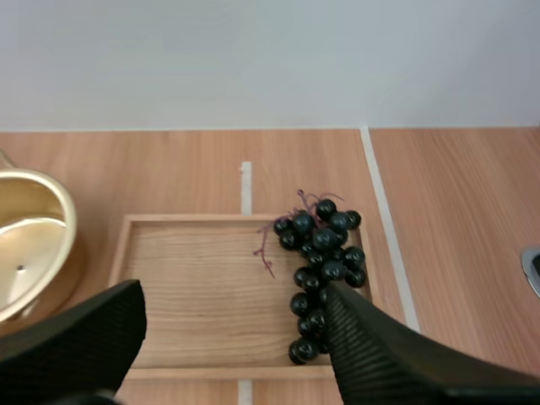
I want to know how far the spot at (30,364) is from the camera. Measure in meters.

0.063m

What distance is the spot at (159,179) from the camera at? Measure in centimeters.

40.8cm

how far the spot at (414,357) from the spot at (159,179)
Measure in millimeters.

388mm

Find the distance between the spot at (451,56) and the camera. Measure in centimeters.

36.7cm

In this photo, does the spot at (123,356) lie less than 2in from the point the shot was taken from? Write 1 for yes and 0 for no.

0

